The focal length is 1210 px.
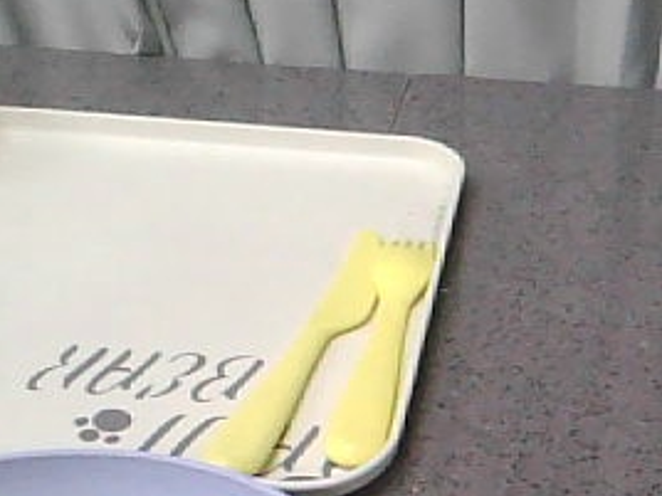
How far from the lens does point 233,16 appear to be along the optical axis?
2.387ft

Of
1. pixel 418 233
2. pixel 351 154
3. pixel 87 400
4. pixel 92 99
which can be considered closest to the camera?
pixel 87 400

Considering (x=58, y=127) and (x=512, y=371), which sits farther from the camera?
(x=58, y=127)

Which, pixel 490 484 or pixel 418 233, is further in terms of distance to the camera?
pixel 418 233

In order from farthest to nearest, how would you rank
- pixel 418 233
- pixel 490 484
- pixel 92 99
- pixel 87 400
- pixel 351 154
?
pixel 92 99 > pixel 351 154 > pixel 418 233 > pixel 87 400 > pixel 490 484

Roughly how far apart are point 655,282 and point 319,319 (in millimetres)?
147

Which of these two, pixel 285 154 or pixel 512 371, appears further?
pixel 285 154

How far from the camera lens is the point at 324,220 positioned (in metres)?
0.57

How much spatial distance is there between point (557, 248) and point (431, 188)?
75 mm

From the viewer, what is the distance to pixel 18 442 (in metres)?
0.44

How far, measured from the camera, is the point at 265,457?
1.386ft

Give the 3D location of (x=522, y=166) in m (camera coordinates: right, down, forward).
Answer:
(0.096, -0.041, 0.611)

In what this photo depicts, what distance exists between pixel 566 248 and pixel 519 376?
9.9 centimetres

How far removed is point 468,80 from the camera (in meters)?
0.70

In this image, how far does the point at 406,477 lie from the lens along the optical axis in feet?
1.38

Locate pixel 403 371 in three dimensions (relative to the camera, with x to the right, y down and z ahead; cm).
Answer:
(2.7, 4.7, 46.0)

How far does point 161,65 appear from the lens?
733mm

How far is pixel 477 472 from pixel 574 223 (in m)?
0.18

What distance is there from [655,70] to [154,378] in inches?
14.56

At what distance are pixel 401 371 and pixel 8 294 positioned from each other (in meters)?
0.17

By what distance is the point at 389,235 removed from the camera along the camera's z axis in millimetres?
553

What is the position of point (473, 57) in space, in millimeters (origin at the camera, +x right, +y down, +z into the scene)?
(82, -109, 708)

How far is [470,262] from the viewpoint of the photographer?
0.54m
